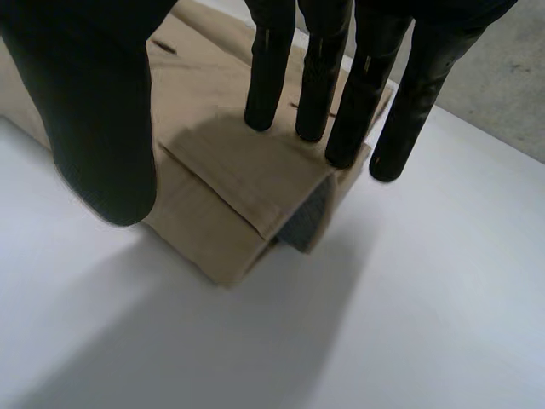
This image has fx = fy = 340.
Depth to pixel (337, 285), please. A rough figure will do. Write numbers in words.
Answer:
seventeen centimetres
Determine whether pixel (482, 360) is located at a distance greater than 29 centimetres from the camera. Reply YES or NO.
Answer:
NO
how far away is pixel (54, 180) from the camera in this shot
A rough figure will do. Write numbers in words.
Answer:
fifteen centimetres
